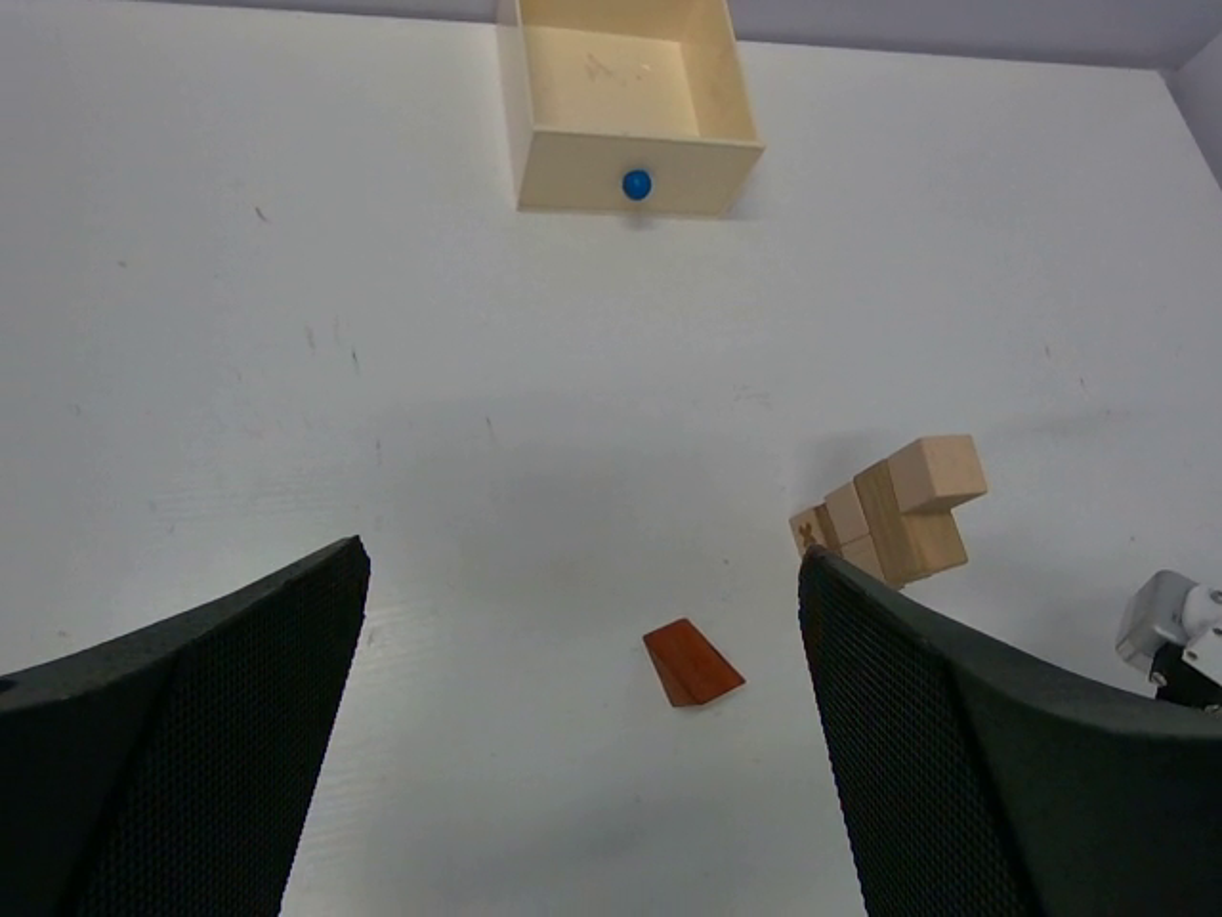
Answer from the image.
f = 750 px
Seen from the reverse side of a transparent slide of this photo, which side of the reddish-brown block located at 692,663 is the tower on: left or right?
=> left
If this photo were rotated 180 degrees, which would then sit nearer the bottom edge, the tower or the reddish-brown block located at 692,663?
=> the tower
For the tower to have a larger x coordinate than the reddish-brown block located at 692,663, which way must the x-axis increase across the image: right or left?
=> right
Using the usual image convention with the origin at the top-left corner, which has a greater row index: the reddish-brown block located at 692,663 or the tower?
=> the reddish-brown block
